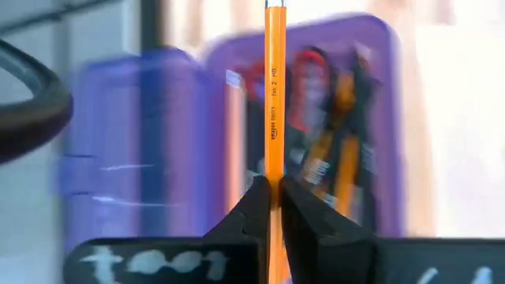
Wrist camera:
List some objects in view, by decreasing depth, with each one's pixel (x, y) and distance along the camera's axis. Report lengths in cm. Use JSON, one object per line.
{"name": "purple box lid", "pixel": [102, 170], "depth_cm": 27.3}
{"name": "purple plastic box", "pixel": [106, 191], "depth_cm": 27.1}

